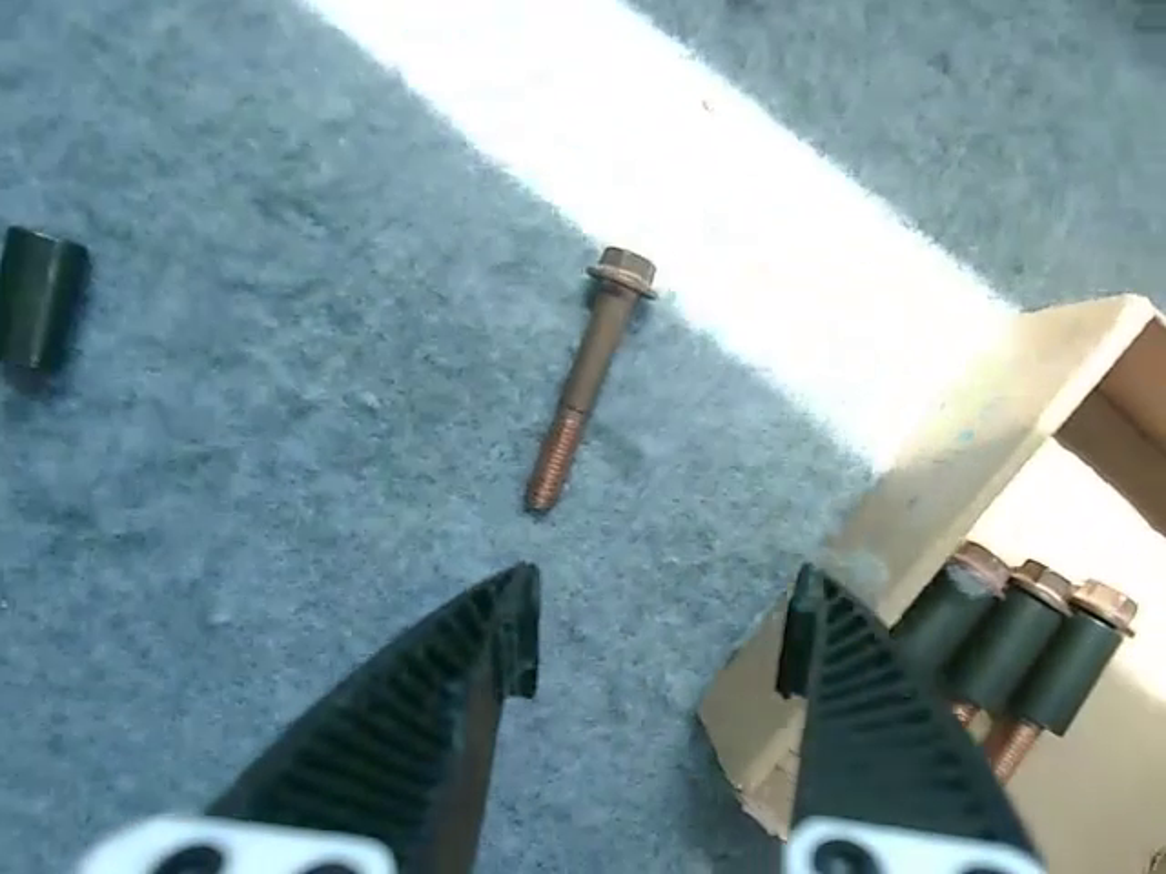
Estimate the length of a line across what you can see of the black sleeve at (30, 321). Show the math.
Actual size ~ 3.4 cm
Edges: (17, 368), (54, 238)
Apparent size = sqrt((54 - 17)**2 + (368 - 238)**2) = 135 px
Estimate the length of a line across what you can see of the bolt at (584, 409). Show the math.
Actual size ~ 6.9 cm
Edges: (560, 496), (630, 251)
Apparent size = sqrt((630 - 560)**2 + (496 - 251)**2) = 255 px
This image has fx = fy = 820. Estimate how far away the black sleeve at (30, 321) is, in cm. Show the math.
Distance = focal length * actual size / apparent size = 820 * 3.4 / 135 = 20.7 cm
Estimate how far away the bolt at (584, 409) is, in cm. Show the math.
Distance = focal length * actual size / apparent size = 820 * 6.9 / 255 = 22.2 cm
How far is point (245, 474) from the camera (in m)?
0.224
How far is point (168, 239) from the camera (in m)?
0.220
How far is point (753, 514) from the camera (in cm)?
23.7
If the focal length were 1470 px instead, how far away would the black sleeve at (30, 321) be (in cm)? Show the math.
Distance = focal length * actual size / apparent size = 1470 * 3.4 / 135 = 37.0 cm
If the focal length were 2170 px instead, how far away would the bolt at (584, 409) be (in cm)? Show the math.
Distance = focal length * actual size / apparent size = 2170 * 6.9 / 255 = 58.7 cm
